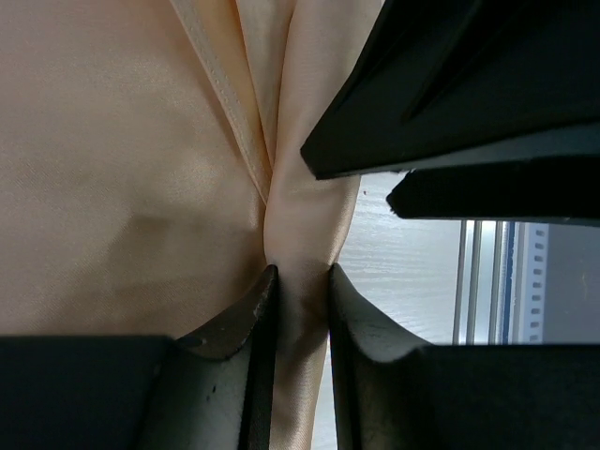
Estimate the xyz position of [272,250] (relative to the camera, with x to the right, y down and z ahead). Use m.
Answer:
(-0.013, 0.009, 0.143)

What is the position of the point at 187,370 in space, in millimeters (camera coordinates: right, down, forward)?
(-14, 17, 43)

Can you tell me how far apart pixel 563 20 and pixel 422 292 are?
173mm

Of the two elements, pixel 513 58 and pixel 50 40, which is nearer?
pixel 513 58

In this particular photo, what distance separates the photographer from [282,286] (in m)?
0.140

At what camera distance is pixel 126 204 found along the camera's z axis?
4.79 inches

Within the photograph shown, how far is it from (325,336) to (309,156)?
74 millimetres

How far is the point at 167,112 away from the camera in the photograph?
0.129 metres

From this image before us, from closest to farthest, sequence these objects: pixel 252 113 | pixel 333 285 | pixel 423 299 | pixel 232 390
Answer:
pixel 232 390 → pixel 333 285 → pixel 252 113 → pixel 423 299

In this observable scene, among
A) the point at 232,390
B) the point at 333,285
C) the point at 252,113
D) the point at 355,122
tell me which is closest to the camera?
the point at 232,390

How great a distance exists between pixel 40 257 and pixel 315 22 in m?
0.123

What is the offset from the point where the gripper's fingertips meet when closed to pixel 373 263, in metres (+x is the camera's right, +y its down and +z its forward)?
(0.038, 0.001, 0.045)

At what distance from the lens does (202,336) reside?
3.20 inches

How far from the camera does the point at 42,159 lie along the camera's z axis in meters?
0.108

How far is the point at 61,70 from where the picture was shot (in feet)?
0.364

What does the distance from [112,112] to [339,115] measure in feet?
0.246

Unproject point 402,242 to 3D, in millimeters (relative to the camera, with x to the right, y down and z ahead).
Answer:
(55, 9, 208)

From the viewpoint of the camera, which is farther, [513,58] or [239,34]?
[239,34]

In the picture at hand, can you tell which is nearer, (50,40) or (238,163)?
(50,40)

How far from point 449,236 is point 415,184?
0.342 feet

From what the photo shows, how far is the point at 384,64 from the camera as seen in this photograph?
9.4cm

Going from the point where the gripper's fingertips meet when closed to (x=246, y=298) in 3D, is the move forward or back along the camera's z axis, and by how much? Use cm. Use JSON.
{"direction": "back", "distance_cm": 4.1}

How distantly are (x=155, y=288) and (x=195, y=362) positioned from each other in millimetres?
95

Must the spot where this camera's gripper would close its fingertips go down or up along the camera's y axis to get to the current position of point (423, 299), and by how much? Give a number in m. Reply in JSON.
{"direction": "down", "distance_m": 0.025}

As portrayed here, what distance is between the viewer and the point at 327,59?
0.138 metres

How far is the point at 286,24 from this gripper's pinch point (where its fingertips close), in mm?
101

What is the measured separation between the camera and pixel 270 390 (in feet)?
0.375
